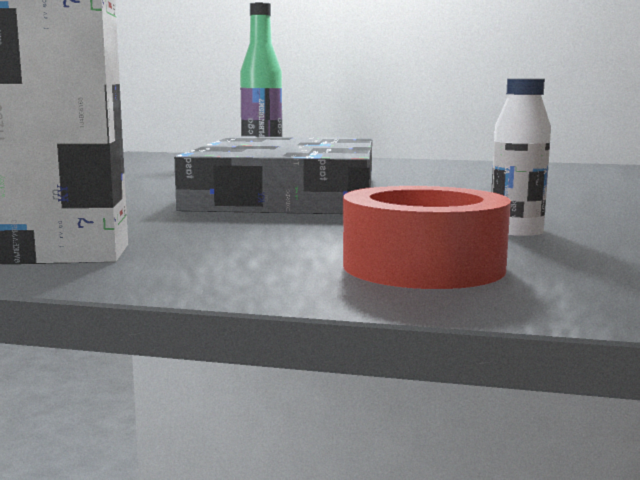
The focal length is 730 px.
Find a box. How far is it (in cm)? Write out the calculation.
Pixel: (272, 174)
Opposite edges: (175, 174), (371, 176)
Apparent size = √((371 − 175)² + (176 − 174)²) = 196 px
Real size ≈ 18.8 cm
Depth = focal length × real size ÷ apparent size = 730 × 18.8 ÷ 196 = 70.0 cm
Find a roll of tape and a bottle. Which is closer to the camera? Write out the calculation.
Roll of tape: at (426, 236), depth ≈ 43.9 cm
Bottle: at (523, 155), depth ≈ 58.9 cm
Depths: 43.9 < 58.9
Answer: roll of tape
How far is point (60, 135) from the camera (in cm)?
48.5
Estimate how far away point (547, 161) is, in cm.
59.9
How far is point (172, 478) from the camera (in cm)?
143.5
